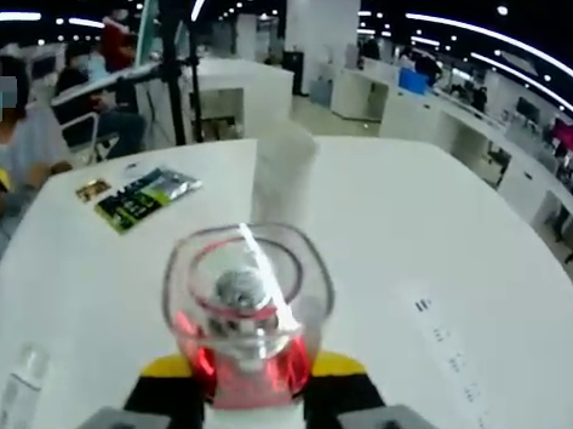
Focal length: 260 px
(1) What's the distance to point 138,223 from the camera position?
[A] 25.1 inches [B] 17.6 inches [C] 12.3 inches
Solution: [C] 12.3 inches
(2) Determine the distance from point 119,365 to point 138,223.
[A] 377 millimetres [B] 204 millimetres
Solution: [B] 204 millimetres
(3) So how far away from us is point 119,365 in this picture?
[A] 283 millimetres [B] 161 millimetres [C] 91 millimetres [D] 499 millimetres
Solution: [B] 161 millimetres
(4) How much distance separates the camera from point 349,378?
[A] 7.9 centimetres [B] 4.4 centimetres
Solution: [A] 7.9 centimetres
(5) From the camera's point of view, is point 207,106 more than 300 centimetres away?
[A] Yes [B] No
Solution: [B] No
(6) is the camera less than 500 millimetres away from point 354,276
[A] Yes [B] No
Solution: [A] Yes
